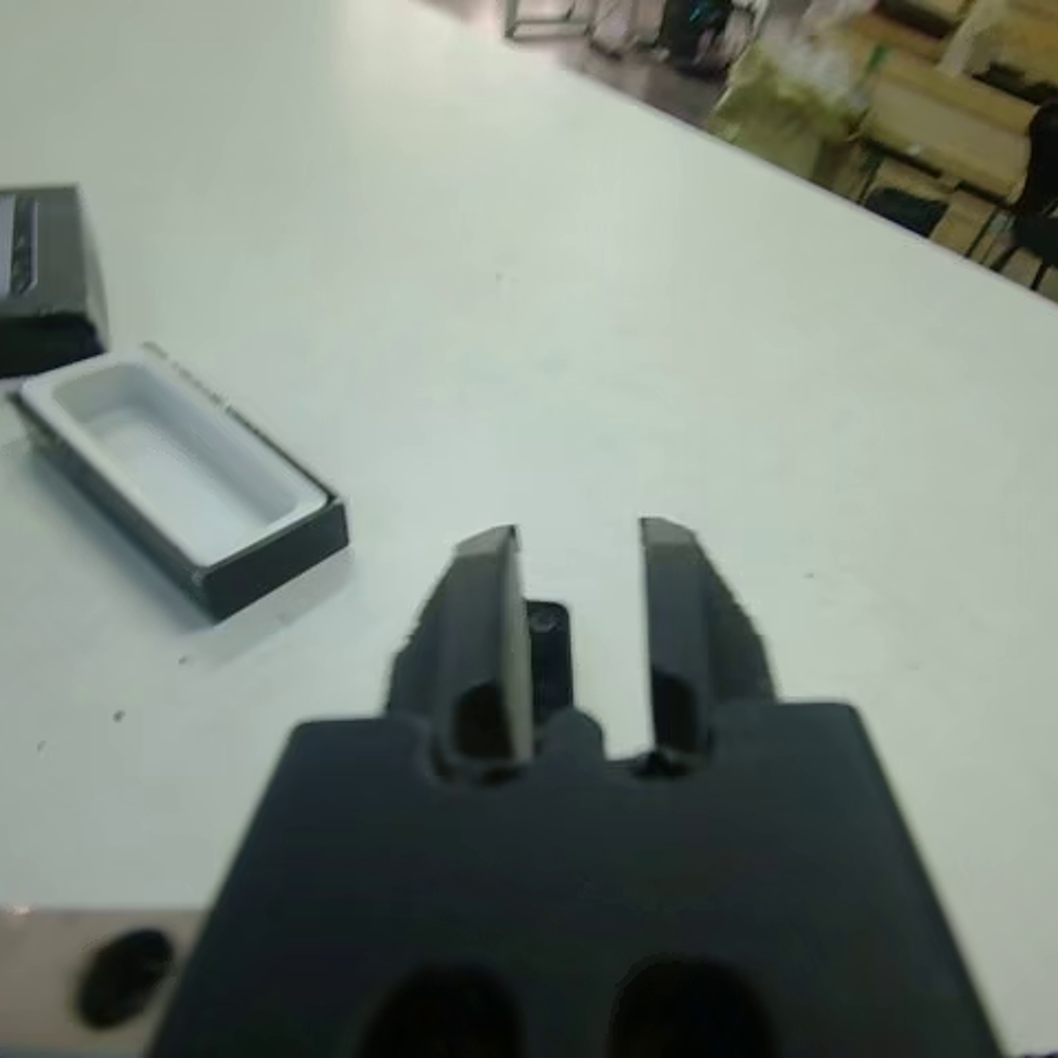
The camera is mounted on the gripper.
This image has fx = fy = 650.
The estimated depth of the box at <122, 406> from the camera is 23 cm.
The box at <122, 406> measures 5 cm across.
